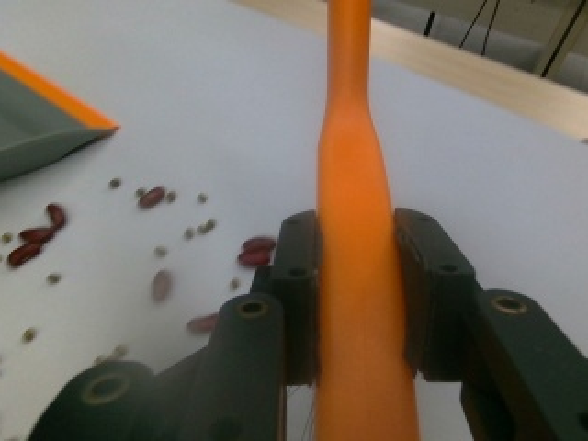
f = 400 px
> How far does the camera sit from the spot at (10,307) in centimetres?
Roughly 19.1 cm.
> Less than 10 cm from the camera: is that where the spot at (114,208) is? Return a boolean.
False
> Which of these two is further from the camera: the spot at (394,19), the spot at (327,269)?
The spot at (394,19).
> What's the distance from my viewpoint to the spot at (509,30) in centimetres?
Roughly 116.1 cm.
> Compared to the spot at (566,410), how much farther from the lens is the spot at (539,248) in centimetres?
Roughly 16.3 cm.
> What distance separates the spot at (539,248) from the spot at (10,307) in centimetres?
Roughly 26.6 cm.
